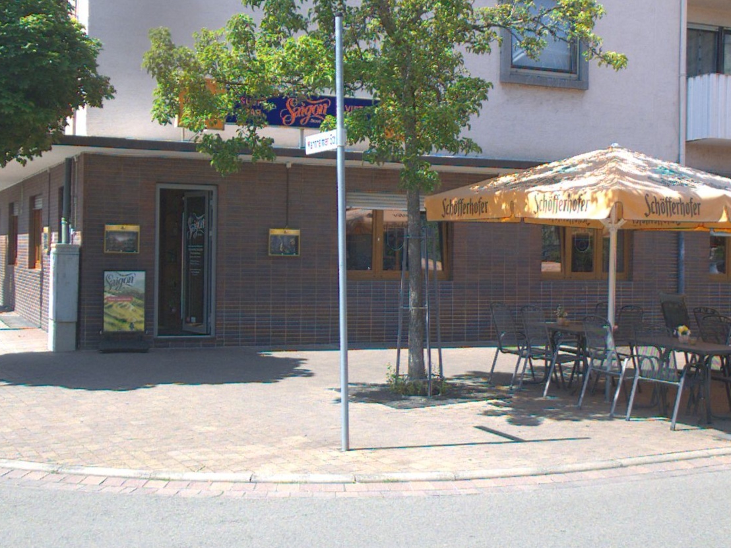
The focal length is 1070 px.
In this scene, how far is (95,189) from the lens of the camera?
15.3 metres

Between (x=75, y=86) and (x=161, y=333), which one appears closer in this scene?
(x=75, y=86)

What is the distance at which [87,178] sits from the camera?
1525 cm

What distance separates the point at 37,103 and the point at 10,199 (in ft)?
42.5

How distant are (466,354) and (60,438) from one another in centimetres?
760

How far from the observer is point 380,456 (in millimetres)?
8802

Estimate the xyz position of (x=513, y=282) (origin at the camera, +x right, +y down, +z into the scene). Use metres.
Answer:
(2.53, 0.14, 18.27)

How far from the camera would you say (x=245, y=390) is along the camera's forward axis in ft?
39.2

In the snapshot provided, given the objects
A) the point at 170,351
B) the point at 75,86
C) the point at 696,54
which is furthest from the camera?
the point at 696,54

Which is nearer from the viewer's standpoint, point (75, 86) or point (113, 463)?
point (113, 463)

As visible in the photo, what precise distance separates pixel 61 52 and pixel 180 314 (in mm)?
6603

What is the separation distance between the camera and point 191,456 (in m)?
8.67

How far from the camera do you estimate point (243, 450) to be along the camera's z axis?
892 centimetres

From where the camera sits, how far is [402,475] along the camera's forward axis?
26.9 ft

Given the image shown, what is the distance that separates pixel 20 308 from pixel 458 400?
45.7 ft

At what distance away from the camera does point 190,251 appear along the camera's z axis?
16.9 m

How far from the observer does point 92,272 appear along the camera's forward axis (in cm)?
1536

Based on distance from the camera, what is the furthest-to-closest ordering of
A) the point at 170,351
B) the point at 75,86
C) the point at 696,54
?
1. the point at 696,54
2. the point at 170,351
3. the point at 75,86

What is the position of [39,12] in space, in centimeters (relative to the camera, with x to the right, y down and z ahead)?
(-374, -286, 1205)

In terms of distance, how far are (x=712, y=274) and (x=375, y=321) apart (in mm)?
7078

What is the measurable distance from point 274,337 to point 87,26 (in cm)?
525

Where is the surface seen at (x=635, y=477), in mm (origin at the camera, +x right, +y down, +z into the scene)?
(2129, 1525, 8479)

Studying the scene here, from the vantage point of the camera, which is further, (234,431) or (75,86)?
(75,86)
